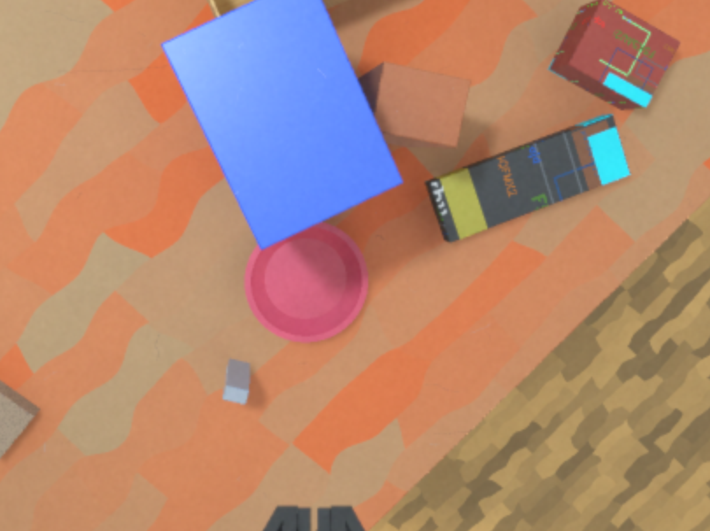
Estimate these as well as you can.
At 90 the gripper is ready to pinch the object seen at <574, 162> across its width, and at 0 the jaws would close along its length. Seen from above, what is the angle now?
around 21°
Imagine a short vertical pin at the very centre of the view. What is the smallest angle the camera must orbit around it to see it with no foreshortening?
around 77°
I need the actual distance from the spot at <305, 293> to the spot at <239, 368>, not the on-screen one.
around 72 millimetres
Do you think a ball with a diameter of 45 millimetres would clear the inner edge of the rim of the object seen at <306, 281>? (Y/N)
Y
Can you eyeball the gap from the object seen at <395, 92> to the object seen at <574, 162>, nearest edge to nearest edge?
around 29 millimetres
